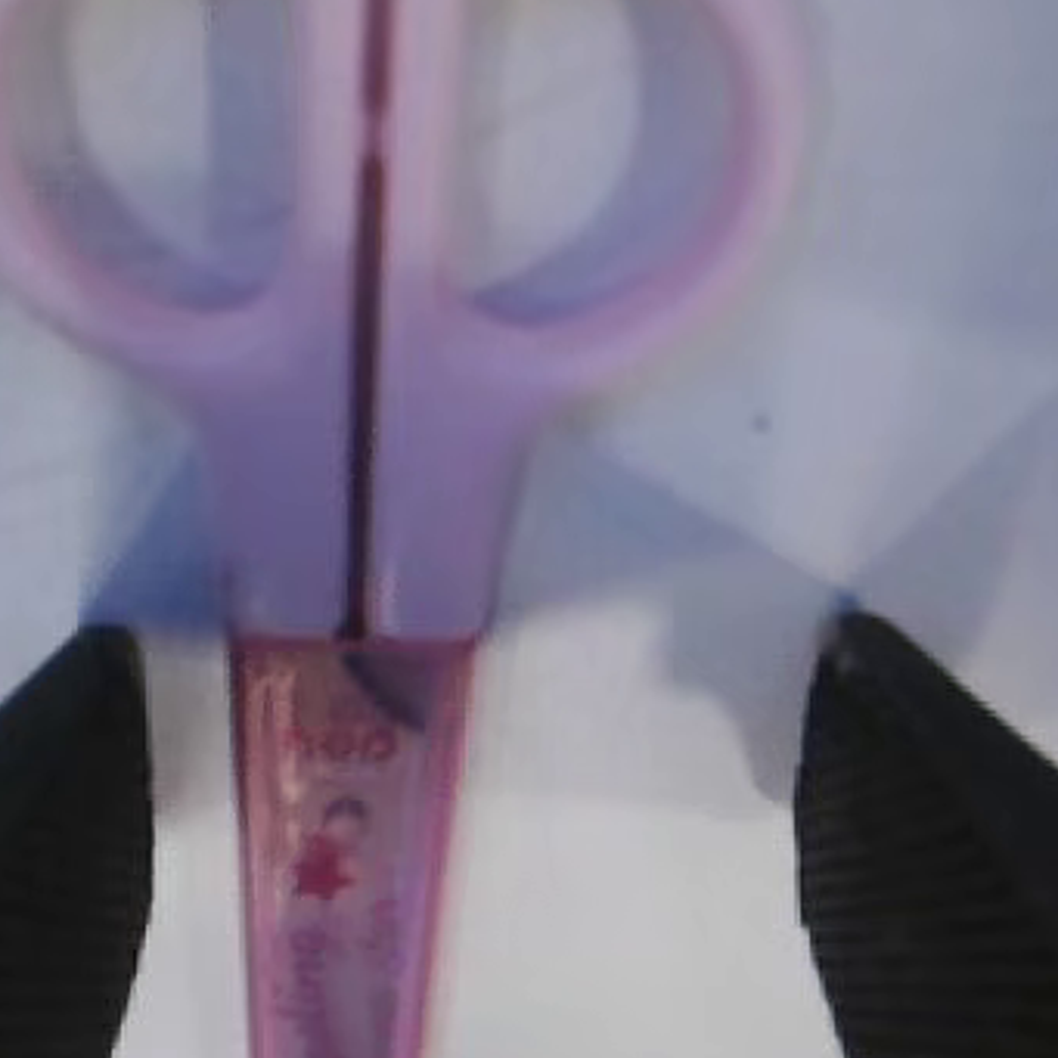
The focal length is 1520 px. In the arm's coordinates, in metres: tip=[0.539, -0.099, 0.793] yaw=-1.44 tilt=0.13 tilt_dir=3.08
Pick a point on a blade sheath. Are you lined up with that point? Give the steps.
Blade sheath: at (361, 870)
Spot straight below the gripper: (466, 665)
Offset right in the picture ≈ -0.008 m
Offset up in the picture ≈ -0.012 m
Picture right, in the arm's axes = (cos(yaw), sin(yaw)) = (cos(-1.44), sin(-1.44)) = (0.130, -0.991)
Picture up, in the arm's axes = (-sin(yaw), cos(yaw)) = (0.991, 0.130)
Move = offset right * picture right + offset up * picture up = -0.008 * (0.130, -0.991) + (-0.012) * (0.991, 0.130) = (-0.013, 0.006) m
Goal = tip + move = (0.539, -0.099) + (-0.013, 0.006) = (0.526, -0.093) m
Distance to move = sqrt((-0.013)^2 + 0.006^2) = 0.014 m
Lined up (within 0.02 m)? 0.014 < 0.02, so yes
